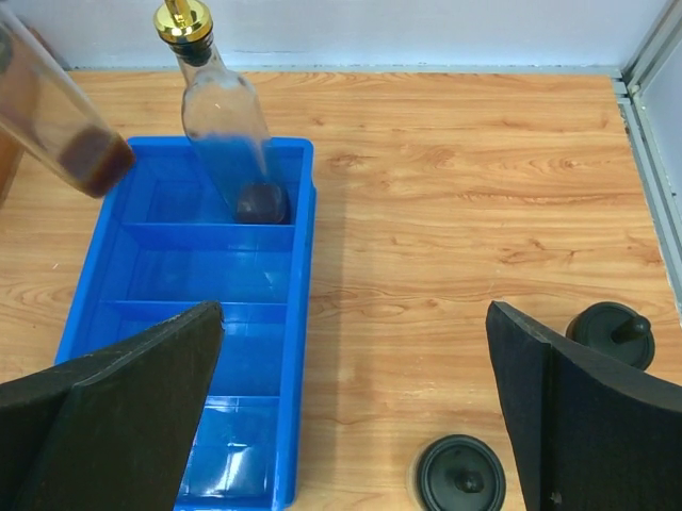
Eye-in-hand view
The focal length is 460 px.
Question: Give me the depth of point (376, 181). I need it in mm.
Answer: The depth is 549 millimetres.

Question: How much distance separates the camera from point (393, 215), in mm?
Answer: That's 528 millimetres.

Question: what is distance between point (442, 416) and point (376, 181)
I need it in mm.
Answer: I get 275 millimetres.

